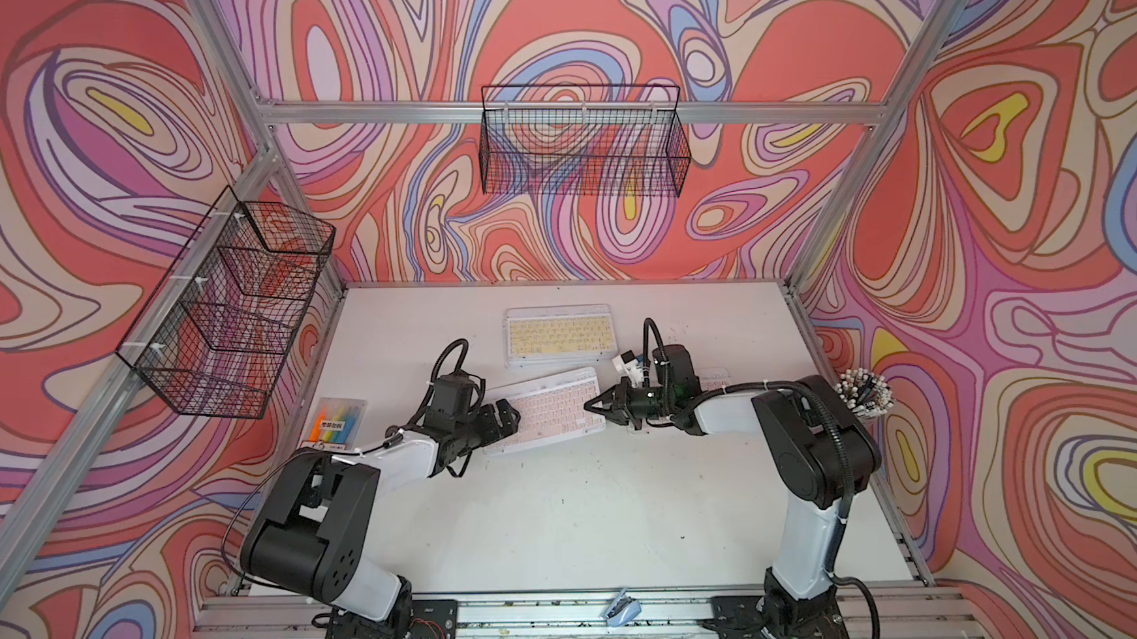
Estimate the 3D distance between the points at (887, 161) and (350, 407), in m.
1.181
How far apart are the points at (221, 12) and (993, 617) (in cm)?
154.3
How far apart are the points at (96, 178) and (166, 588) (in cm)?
57.8
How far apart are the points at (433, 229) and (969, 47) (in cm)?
103.3
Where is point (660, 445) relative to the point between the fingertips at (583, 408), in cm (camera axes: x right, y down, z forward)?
15.3, 7.6, 1.3
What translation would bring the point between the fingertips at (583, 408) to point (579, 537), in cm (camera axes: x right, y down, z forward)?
-1.5, 21.4, -9.1
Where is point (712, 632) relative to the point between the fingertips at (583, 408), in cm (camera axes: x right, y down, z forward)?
18.4, 31.6, -19.4
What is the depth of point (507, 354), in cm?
106.8
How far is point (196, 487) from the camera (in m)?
0.770
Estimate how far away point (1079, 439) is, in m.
0.599
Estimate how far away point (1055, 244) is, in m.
0.622
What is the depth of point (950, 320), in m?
0.781
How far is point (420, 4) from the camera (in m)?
0.799
